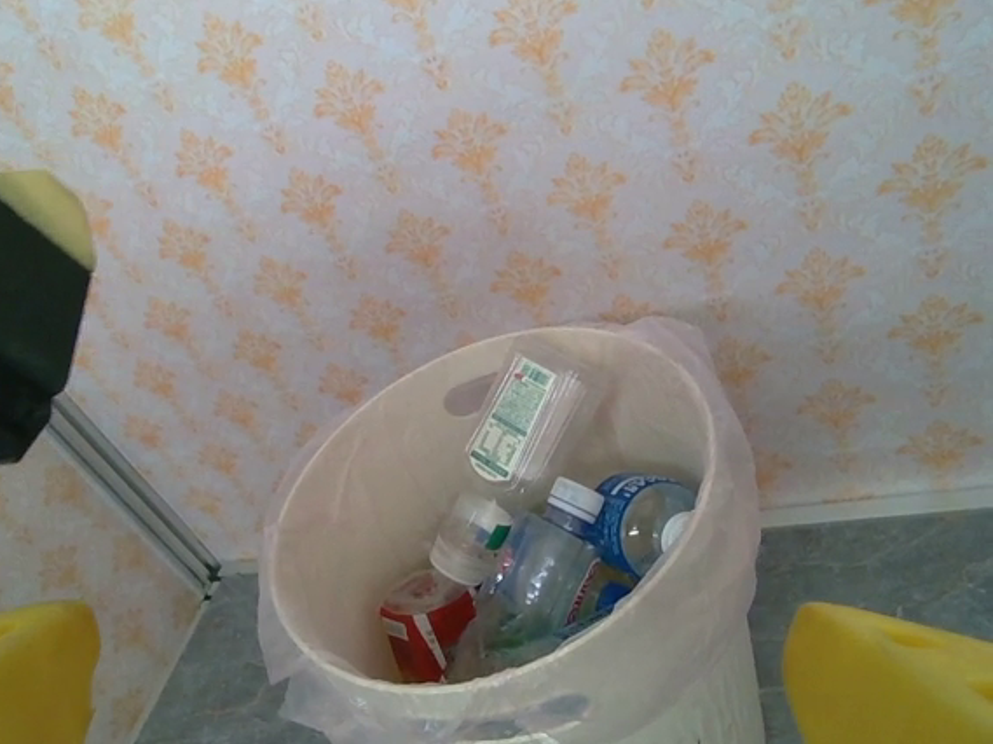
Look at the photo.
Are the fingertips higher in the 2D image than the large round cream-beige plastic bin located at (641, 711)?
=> Yes
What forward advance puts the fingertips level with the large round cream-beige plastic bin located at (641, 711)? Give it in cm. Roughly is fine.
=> Around 14 cm
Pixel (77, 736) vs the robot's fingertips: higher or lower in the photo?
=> Lower
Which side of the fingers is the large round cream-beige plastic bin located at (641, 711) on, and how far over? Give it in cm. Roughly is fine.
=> Right by 9 cm
